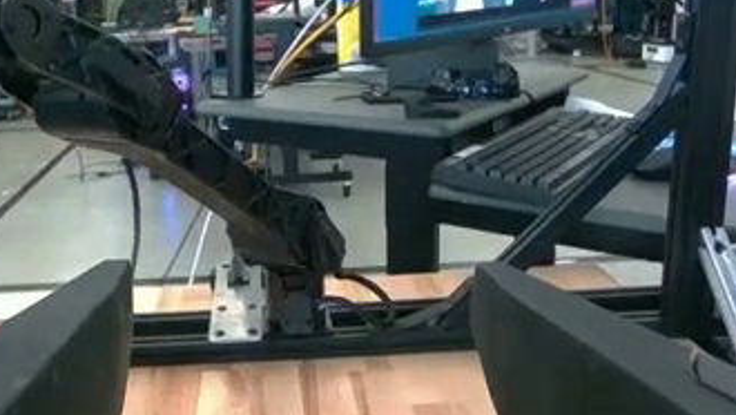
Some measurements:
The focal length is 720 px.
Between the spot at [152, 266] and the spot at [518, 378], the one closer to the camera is the spot at [518, 378].
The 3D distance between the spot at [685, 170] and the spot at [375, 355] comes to 0.314m.
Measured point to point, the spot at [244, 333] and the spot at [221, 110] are 0.519m apart.
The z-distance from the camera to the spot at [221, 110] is 1.105m.
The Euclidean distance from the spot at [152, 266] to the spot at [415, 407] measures 2.515m.
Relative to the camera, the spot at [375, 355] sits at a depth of 0.686m.
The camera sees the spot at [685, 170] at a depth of 0.677m.
